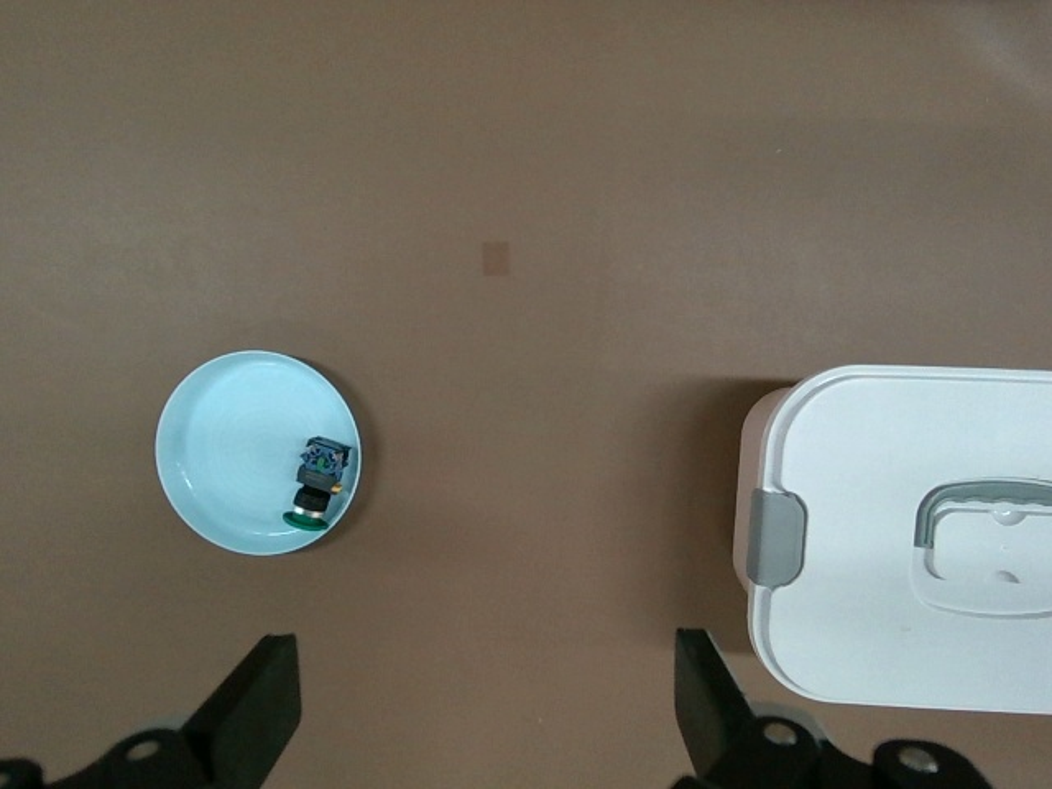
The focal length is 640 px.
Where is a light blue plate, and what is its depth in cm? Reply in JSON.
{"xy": [239, 419], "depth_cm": 58.2}
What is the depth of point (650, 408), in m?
0.578
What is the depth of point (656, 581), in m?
0.591
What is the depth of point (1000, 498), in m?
0.424
